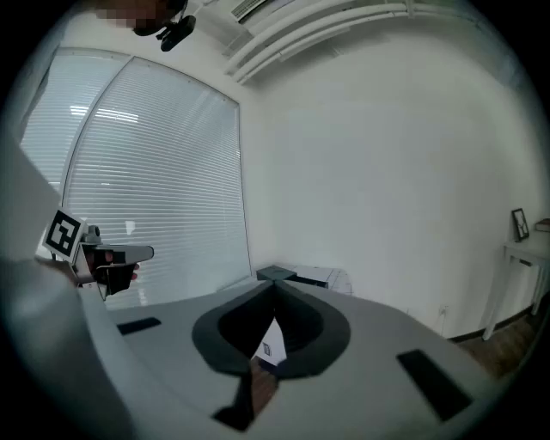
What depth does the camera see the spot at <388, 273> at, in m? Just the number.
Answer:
0.65
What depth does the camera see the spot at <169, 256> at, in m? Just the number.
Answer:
0.57
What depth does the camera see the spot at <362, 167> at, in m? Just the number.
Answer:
0.74
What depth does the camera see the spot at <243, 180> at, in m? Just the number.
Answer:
1.02
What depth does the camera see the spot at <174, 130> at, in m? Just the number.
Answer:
0.63
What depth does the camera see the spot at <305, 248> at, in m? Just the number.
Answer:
1.01
